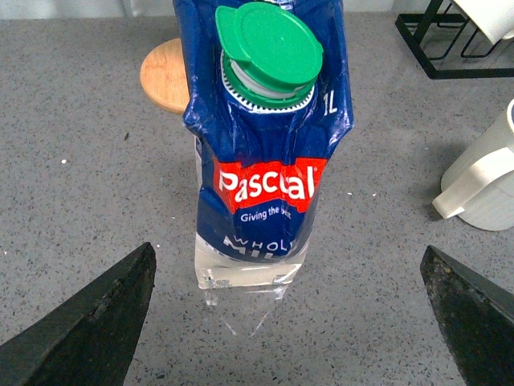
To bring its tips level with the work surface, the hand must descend 15.4 cm.
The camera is 24.8 cm above the work surface.
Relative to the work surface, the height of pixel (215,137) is 17.7 cm.
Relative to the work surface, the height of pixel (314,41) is 19.2 cm.
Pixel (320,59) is 19.0 cm above the work surface.
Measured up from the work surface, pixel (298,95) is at 18.3 cm.
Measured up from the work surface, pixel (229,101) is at 18.0 cm.
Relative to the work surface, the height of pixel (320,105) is 17.9 cm.
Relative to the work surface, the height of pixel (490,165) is 8.3 cm.
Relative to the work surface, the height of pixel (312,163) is 16.8 cm.
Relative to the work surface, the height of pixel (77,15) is 0.0 cm.
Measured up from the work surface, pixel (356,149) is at 0.0 cm.
